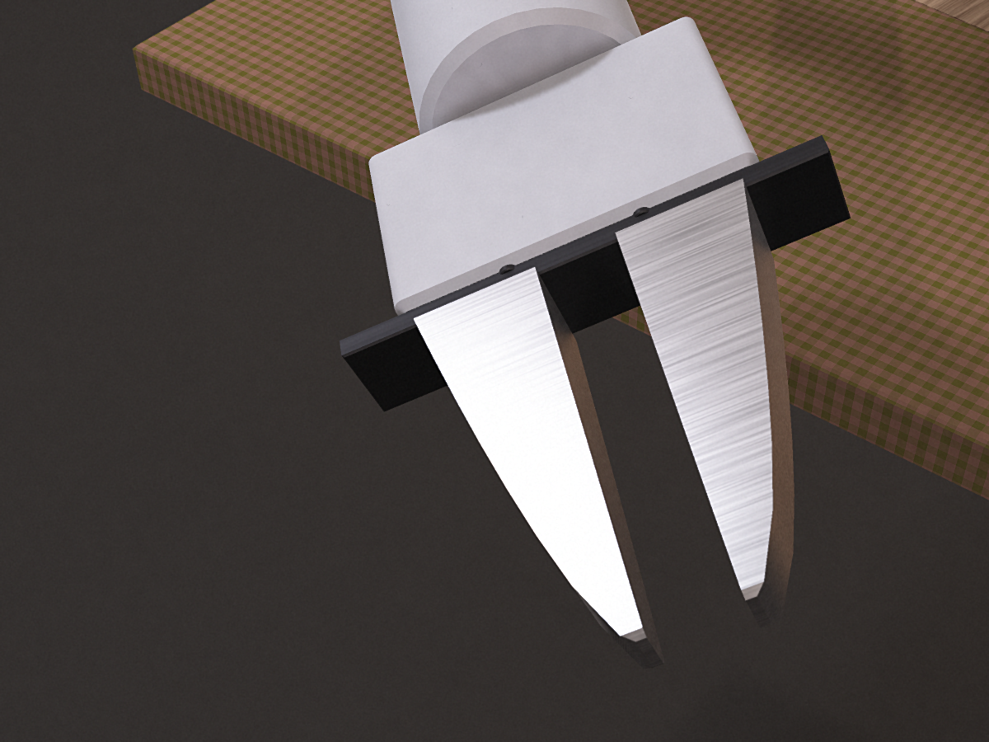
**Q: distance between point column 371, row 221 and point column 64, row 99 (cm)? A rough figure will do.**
~52 cm

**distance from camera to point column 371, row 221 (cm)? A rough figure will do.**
~183 cm

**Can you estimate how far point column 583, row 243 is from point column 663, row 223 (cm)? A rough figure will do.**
~2 cm

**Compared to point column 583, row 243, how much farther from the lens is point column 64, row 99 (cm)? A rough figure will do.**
~169 cm

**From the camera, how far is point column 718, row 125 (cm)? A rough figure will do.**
~35 cm

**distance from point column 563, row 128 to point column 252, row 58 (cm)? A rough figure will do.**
~45 cm

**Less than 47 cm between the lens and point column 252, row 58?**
no

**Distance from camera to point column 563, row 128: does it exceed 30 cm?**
yes

